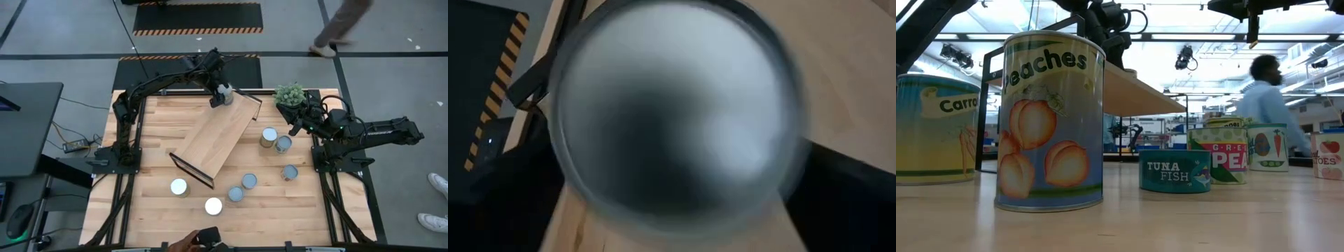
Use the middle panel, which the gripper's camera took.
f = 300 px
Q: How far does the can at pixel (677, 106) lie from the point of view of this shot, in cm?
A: 7.3cm or so.
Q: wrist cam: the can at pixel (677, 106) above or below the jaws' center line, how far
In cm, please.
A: Shift 2.7cm up to line up.
